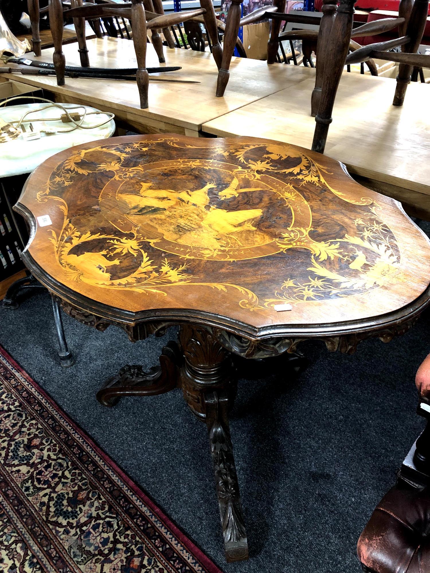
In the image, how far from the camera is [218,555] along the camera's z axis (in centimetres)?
118

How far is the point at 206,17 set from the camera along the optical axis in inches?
93.4

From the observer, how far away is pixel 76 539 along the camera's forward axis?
1.21 metres

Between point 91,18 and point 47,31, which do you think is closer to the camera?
point 91,18

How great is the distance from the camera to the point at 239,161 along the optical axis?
146cm

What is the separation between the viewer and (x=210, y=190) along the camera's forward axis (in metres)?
1.30

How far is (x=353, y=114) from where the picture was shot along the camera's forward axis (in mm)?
2086

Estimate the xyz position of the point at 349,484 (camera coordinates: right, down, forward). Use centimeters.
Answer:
(41, 61, 136)

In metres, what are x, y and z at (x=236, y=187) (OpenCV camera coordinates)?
(0.07, -0.29, 1.31)

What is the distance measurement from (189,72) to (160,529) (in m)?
2.53

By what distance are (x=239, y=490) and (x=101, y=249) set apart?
2.77ft

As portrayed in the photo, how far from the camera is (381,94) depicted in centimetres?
231

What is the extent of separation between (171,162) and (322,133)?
0.61 m

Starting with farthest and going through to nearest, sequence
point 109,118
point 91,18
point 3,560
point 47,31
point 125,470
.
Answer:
point 47,31 → point 91,18 → point 109,118 → point 125,470 → point 3,560

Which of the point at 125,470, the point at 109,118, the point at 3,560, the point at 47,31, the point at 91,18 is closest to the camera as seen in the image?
the point at 3,560

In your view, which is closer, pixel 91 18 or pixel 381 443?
pixel 381 443

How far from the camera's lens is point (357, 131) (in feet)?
6.28

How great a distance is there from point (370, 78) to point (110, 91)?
4.96ft

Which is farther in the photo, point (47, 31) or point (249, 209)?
point (47, 31)

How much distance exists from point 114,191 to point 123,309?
539mm

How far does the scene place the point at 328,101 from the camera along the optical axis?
1.56 meters

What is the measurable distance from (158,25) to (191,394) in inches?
71.8

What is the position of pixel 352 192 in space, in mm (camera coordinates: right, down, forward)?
(396, -270, 1268)
